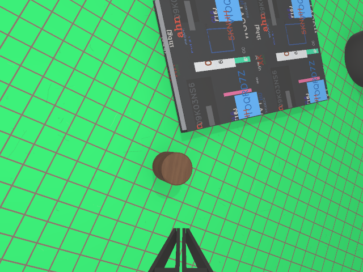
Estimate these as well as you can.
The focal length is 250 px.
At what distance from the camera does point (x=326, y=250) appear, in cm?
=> 35.8 centimetres.
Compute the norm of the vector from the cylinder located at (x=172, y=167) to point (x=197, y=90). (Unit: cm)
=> 9.0 centimetres.
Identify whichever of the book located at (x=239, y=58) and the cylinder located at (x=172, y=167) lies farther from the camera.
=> The book.
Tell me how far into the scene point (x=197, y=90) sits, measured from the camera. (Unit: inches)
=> 10.6 inches.
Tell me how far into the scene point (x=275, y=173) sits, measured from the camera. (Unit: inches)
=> 12.9 inches.
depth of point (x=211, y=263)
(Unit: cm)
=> 28.9 centimetres.
